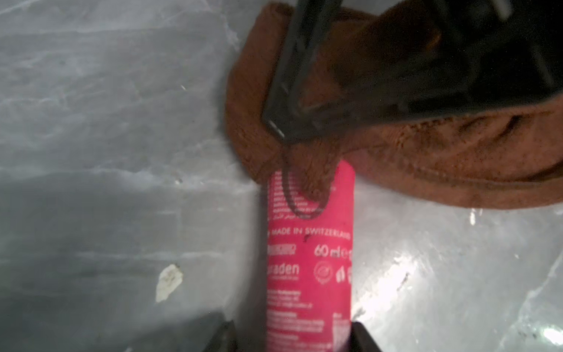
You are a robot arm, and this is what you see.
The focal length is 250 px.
From the lens, the pale fleck located at 169,281 is about 0.098 m away.
The pink toothpaste tube located at 309,270 and the brown cloth located at 452,162 differ in depth, and the closer of them is the pink toothpaste tube.
The distance from point 552,140 to the pale fleck located at 169,281 is 0.188 m.
From the viewpoint of this photo, point 389,214 is 0.115 m away.
Seen from the camera, point 552,140 lies at a depth of 0.116 m.
The distance between the lens and point 38,107 is 0.110 m.
